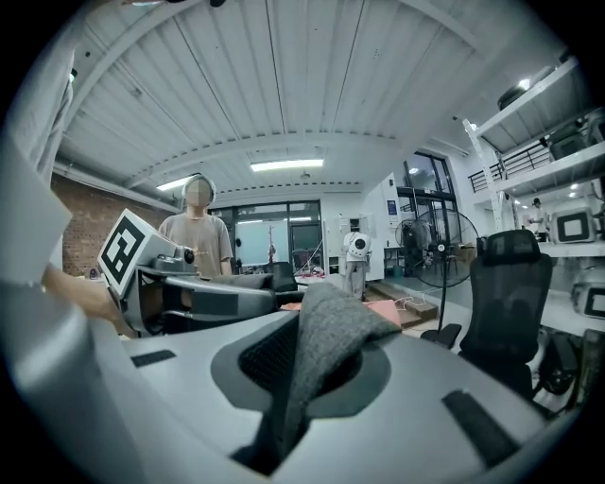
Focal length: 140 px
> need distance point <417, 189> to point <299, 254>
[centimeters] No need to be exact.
approx. 472 centimeters
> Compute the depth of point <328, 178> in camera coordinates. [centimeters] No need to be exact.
approx. 353 centimeters
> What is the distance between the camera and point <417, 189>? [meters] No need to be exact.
approx. 4.19 meters
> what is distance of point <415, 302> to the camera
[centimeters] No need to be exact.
approx. 184 centimeters
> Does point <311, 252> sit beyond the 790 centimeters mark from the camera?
no
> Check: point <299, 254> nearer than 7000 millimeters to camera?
yes
